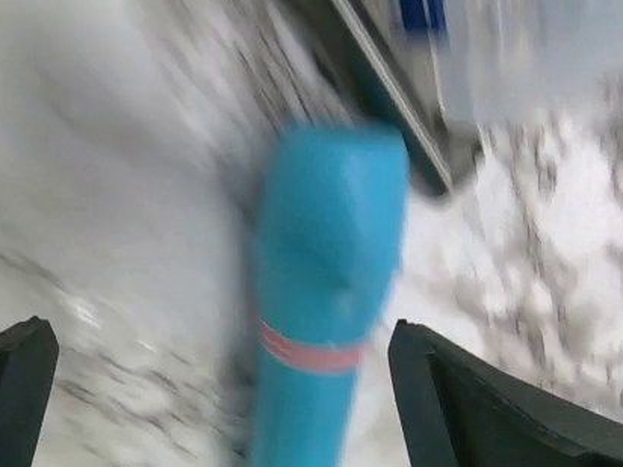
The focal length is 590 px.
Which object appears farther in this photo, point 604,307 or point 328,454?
point 604,307

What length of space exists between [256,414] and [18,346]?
10.4cm

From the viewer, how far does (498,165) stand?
0.781 ft

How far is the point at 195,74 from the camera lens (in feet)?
0.58

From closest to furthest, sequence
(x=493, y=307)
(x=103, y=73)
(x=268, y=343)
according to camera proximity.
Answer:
(x=103, y=73) → (x=268, y=343) → (x=493, y=307)

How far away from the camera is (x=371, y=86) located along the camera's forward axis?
0.18 meters

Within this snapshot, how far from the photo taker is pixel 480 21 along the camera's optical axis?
0.17 metres

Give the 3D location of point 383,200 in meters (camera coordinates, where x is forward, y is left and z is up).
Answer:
(0.171, -0.020, 0.009)

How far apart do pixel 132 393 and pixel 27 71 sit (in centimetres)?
11.1

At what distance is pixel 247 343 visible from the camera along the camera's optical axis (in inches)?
8.41

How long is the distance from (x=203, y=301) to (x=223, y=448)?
0.07 metres

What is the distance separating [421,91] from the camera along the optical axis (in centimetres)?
18.0

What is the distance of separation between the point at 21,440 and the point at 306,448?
10.3 centimetres

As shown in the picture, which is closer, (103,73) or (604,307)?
(103,73)

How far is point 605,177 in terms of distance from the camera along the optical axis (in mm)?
266

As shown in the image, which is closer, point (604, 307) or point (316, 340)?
point (316, 340)

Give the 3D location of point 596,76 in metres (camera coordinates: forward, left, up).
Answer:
(0.245, -0.110, 0.061)

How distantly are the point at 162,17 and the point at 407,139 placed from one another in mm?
82

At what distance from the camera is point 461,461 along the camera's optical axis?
10.5 centimetres

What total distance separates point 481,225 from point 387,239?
0.269 feet

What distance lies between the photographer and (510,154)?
0.24 m

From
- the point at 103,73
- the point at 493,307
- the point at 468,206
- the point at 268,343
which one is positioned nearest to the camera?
the point at 103,73

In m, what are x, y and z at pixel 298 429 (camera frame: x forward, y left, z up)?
(0.193, 0.004, -0.065)
